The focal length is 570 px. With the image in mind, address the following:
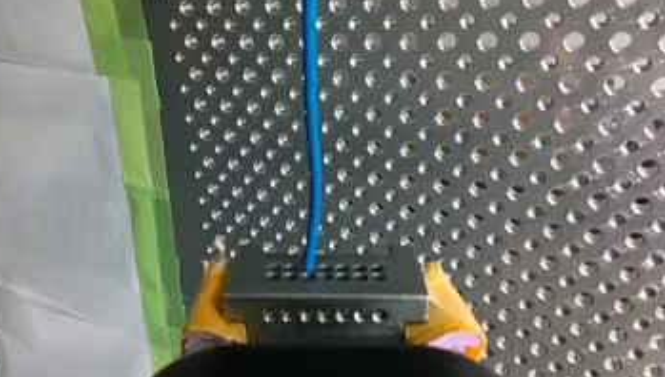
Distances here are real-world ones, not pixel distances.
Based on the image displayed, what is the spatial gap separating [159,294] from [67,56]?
0.196 m

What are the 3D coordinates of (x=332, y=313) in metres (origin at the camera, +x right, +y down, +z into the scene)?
(0.000, 0.025, 0.114)

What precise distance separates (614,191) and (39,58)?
39.1 centimetres

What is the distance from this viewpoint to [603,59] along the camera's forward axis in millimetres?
278

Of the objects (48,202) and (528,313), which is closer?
(528,313)

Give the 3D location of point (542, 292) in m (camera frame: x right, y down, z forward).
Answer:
(0.122, 0.061, 0.338)

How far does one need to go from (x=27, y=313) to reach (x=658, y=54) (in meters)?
0.601

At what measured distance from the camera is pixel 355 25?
320 millimetres

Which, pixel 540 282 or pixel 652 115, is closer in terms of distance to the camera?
pixel 652 115

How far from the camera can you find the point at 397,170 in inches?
13.38

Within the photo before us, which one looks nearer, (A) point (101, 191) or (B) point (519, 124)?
(B) point (519, 124)

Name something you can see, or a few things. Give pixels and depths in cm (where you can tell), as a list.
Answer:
- grey connector (324, 284): 11.6 cm
- blue cable (311, 101)

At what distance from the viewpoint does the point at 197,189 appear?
1.330ft

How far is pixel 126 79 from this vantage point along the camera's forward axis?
1.288ft

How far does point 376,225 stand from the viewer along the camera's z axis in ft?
1.180

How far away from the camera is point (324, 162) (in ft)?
1.170

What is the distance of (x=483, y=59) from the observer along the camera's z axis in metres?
0.298

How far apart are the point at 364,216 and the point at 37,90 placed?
27.2 cm
